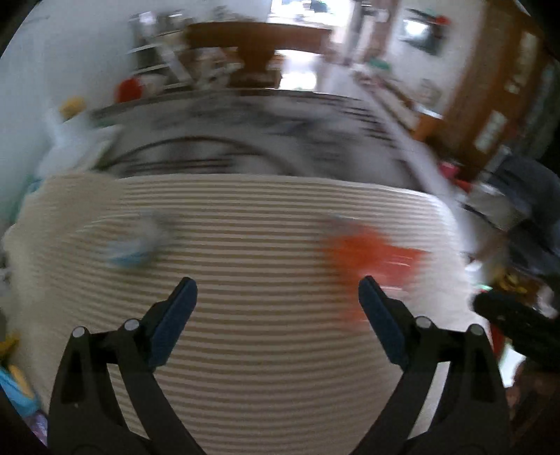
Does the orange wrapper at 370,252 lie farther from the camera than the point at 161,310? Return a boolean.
true
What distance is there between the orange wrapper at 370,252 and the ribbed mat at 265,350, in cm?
approx. 13.6 cm
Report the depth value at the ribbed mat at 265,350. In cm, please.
approx. 17.5 cm
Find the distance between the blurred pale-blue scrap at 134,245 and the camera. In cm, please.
approx. 18.6 cm
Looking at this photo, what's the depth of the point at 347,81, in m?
approx. 2.832 m
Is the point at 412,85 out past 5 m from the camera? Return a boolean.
false
